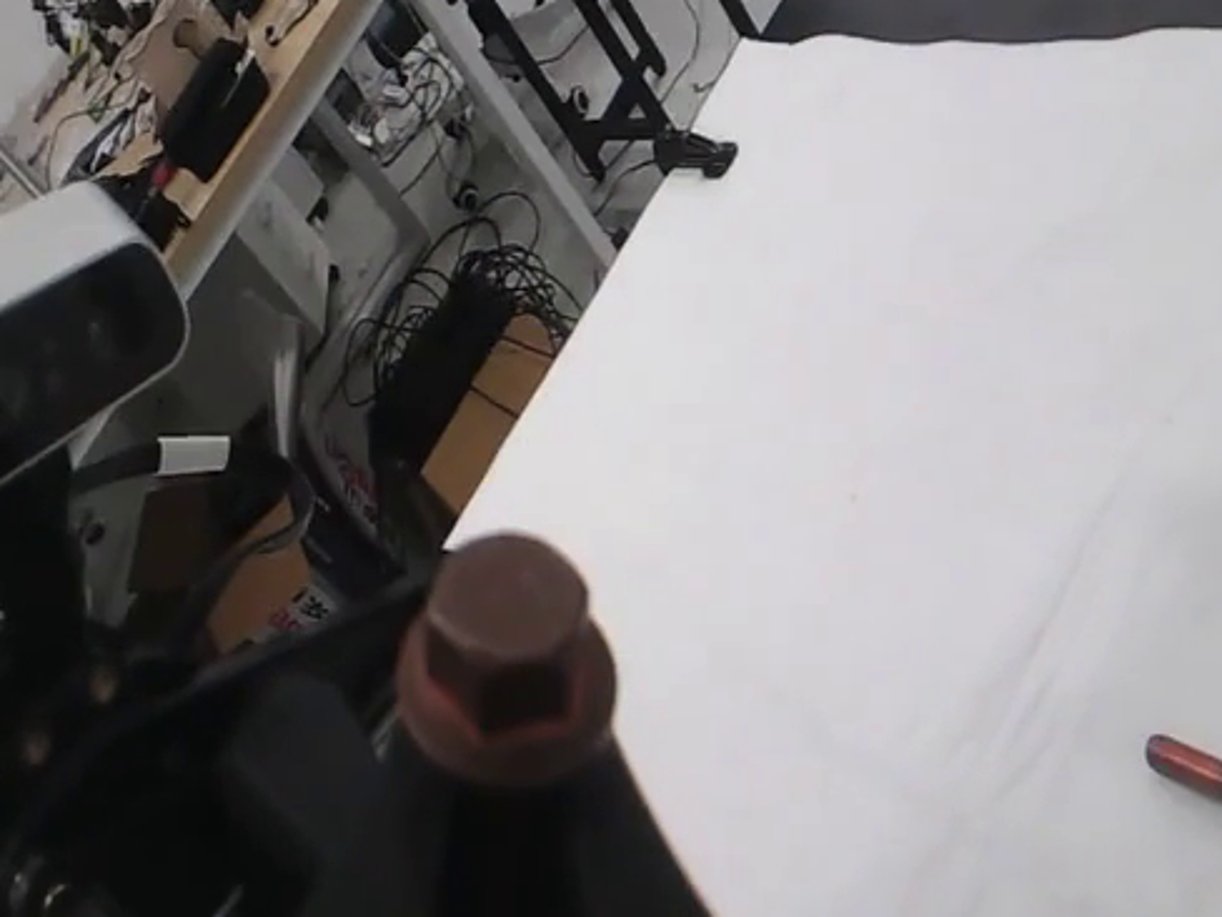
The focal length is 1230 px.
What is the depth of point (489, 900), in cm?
9.5
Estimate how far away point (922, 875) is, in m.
0.393
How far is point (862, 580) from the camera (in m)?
0.471
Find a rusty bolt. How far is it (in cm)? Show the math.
Position in the image: (504, 670)
Edge pixels: (507, 537), (507, 785)
Size in the image = 785 - 537 = 248 px
Real size ~ 1.8 cm
Depth = focal length * real size / size in the image = 1230 * 1.8 / 248 = 8.9 cm
